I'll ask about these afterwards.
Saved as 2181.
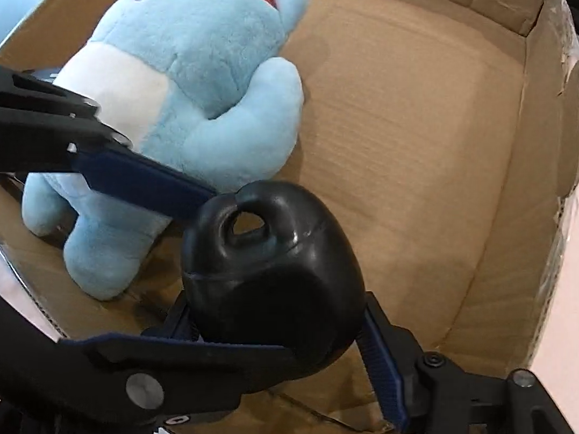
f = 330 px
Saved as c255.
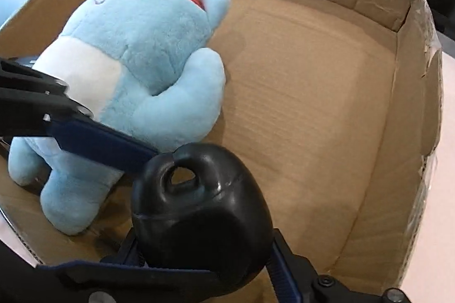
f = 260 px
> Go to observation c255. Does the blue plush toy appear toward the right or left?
left
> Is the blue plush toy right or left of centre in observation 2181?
left
